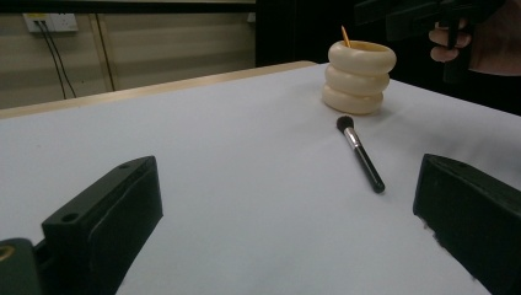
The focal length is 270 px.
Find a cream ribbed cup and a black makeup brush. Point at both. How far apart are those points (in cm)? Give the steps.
Cream ribbed cup: pixel (363, 63), depth ≈ 38.5 cm
Black makeup brush: pixel (344, 122), depth ≈ 37.4 cm
Difference across the image ≈ 9.2 cm
Depth difference = 38.5 - 37.4 = 1.1 cm
Total distance = sqrt(difference across the image^2 + depth difference^2) = sqrt(9.2^2 + 1.1^2) = 9.3 cm
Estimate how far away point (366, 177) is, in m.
0.290
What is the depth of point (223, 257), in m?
0.196
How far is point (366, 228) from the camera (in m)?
0.230
